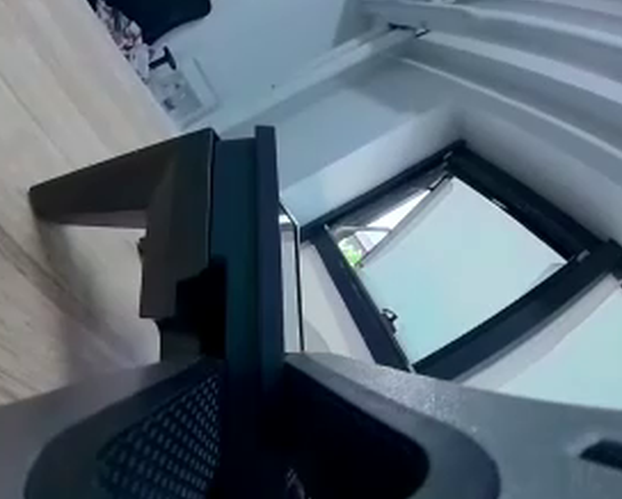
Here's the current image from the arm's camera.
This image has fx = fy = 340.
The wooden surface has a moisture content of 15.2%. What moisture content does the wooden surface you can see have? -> The wooden surface has a moisture content of 15.2%.
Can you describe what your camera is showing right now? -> I see a tilted view of a dark, angular object on a light wooden surface, with a dark-framed window and pale walls beyond it and parts of a gripper at the bottom edge.
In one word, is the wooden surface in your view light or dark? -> Light
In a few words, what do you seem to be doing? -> Apparently handling a dark, angular object
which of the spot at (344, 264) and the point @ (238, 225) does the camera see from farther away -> the spot at (344, 264)
